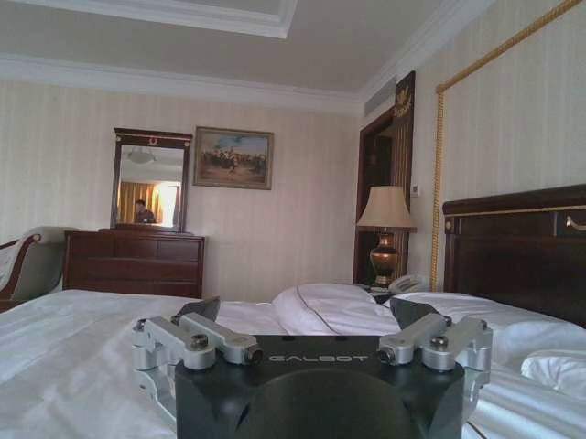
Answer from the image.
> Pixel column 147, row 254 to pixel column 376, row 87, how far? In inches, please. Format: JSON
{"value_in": 105.9}
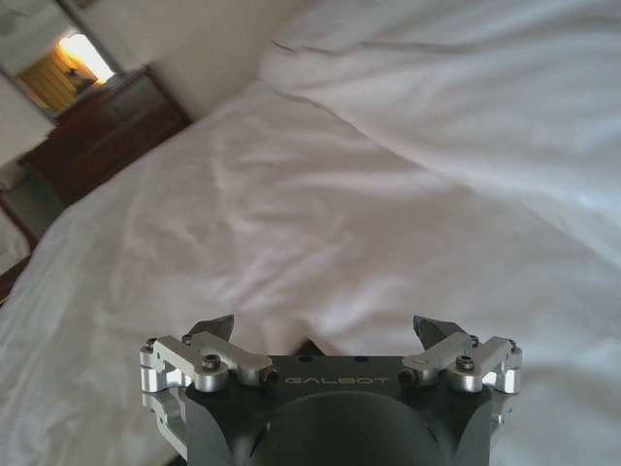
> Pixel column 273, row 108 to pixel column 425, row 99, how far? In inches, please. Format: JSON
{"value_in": 23.6}
